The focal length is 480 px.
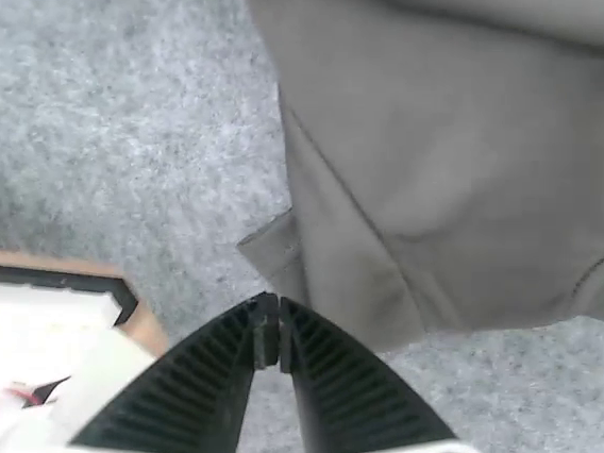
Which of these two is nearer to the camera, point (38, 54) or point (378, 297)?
point (38, 54)

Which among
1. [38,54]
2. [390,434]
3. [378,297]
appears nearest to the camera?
[390,434]

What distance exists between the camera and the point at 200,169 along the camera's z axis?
0.18 m

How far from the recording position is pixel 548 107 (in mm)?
174

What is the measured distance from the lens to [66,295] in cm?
18.9

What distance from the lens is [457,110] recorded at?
0.568 ft

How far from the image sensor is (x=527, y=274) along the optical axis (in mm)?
202

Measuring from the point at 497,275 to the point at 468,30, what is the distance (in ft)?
0.32

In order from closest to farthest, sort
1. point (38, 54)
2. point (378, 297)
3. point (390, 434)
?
point (390, 434) < point (38, 54) < point (378, 297)

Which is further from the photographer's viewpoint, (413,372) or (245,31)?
(413,372)

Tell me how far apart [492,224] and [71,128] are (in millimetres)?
163

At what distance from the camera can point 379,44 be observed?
163mm

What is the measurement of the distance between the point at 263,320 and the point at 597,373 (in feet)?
0.62

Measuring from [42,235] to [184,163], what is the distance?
65mm

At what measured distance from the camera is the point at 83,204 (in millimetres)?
183

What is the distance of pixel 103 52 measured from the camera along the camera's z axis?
16.1 centimetres

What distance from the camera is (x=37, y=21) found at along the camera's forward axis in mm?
154

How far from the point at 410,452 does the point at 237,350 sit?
0.152 feet

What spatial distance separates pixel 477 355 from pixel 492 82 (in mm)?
121

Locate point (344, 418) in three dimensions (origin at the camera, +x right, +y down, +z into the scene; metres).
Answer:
(0.008, 0.035, 0.088)

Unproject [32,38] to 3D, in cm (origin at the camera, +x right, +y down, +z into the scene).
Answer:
(-8.7, -6.1, 15.6)

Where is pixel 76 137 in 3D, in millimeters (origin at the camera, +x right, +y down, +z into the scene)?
(-81, -32, 173)

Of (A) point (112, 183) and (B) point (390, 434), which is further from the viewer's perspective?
(A) point (112, 183)
